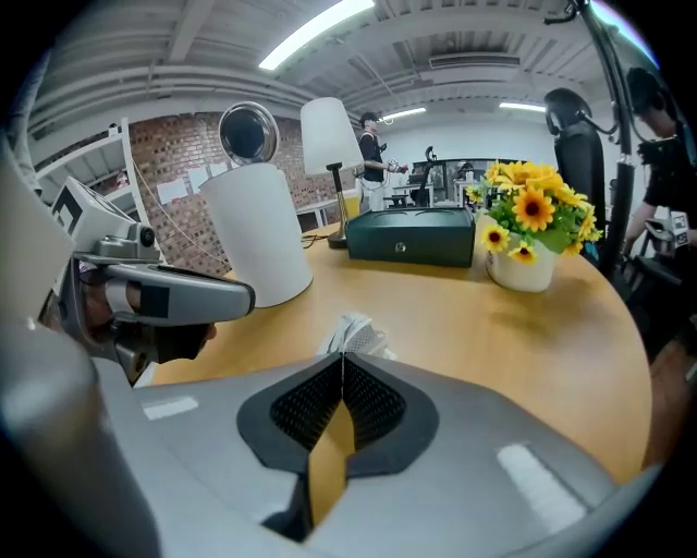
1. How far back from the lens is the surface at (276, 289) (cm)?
25.7 cm.
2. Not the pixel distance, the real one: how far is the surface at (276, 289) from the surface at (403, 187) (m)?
3.618 m.
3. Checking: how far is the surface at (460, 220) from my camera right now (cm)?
24.9 cm.
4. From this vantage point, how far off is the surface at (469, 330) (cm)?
15.0 cm.
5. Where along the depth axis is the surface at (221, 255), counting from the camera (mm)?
1712 mm.
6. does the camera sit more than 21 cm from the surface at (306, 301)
Yes.
